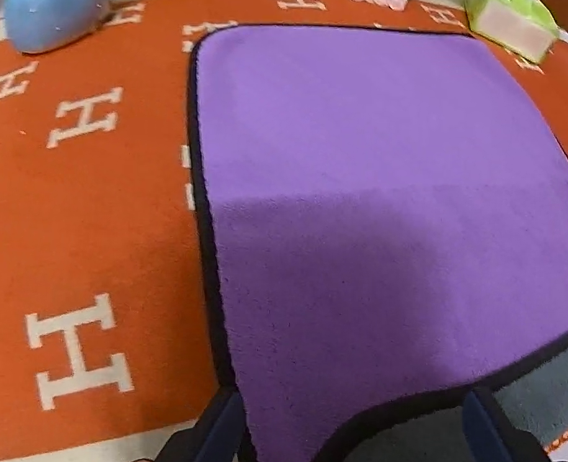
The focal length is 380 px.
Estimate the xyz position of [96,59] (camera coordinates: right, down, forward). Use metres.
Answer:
(-0.150, -0.139, 0.253)

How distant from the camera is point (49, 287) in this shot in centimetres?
15.7

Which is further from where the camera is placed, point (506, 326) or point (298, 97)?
point (298, 97)

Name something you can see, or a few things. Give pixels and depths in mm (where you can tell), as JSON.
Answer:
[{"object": "orange H-pattern cover", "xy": [10, 223]}, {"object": "purple towel", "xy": [383, 174], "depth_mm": 209}, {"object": "green tissue pack", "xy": [509, 16], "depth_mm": 332}]

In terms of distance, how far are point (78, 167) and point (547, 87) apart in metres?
0.449

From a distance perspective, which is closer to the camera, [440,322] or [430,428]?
[430,428]

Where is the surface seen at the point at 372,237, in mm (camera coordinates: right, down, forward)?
(43, 3, 185)

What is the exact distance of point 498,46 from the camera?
0.364 meters

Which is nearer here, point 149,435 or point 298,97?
point 149,435

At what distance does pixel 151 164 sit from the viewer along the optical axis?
0.200 m

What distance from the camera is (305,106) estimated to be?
9.06 inches

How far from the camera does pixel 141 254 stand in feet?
0.563

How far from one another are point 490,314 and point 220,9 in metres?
0.329

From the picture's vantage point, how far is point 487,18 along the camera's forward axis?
1.138 feet

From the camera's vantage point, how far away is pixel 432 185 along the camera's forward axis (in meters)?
0.211

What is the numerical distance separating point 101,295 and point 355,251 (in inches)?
4.76

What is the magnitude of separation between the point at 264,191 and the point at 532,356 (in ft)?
0.529

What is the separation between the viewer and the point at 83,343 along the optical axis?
0.146 meters
